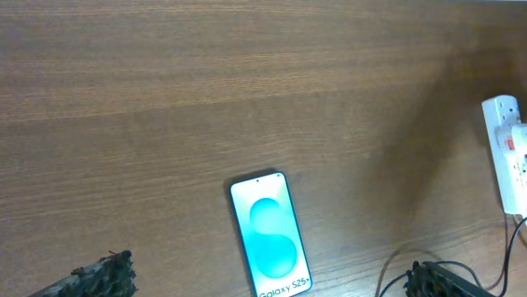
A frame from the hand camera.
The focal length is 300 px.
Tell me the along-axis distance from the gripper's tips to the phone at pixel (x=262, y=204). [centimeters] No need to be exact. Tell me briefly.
25 cm ahead.
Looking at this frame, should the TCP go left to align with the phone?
yes
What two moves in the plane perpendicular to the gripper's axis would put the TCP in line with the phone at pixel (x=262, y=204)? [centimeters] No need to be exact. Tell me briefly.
Move 2 cm left and 14 cm down.
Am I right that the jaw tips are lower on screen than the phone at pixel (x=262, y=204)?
Yes.
